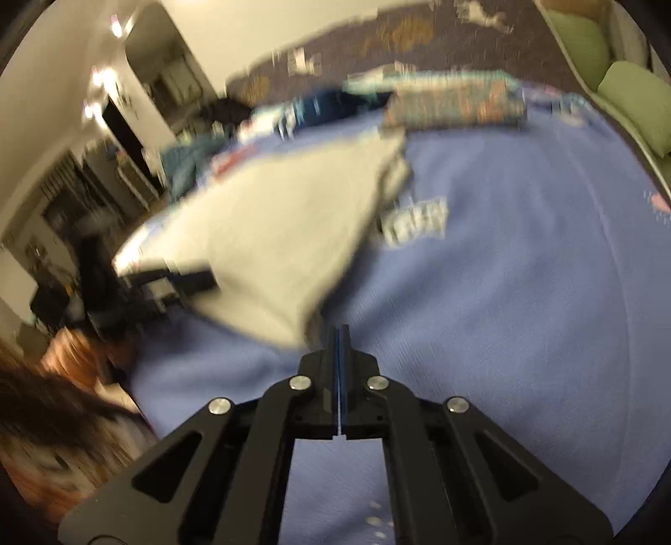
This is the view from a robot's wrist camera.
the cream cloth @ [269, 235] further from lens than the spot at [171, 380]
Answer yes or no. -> Yes.
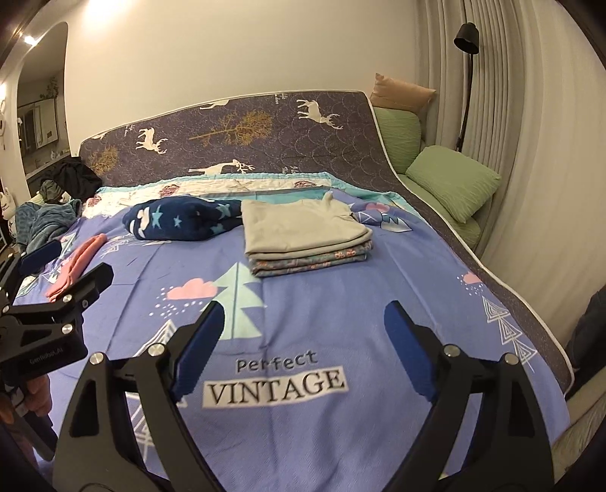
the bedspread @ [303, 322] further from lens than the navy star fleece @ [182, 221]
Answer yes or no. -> No.
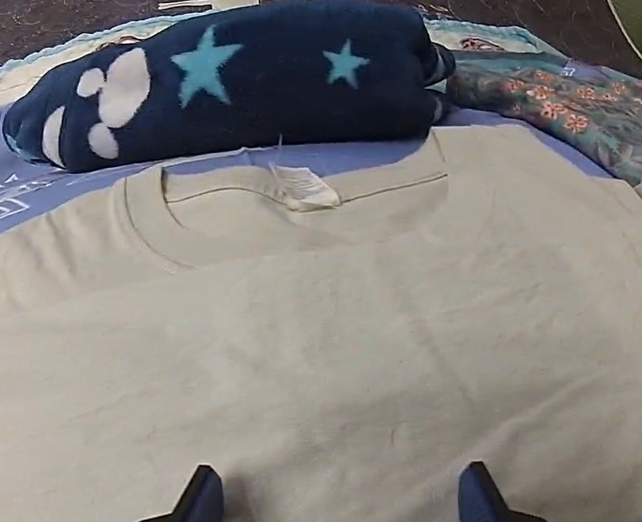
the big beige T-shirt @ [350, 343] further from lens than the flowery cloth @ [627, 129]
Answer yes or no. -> No.
